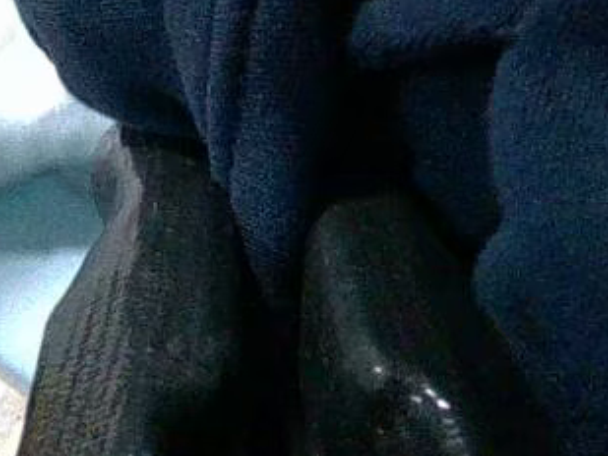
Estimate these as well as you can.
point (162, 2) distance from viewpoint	8 centimetres
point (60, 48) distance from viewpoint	8 centimetres
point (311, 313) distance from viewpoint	7 centimetres
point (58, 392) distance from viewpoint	6 centimetres
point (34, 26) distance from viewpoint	8 centimetres
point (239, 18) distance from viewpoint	7 centimetres
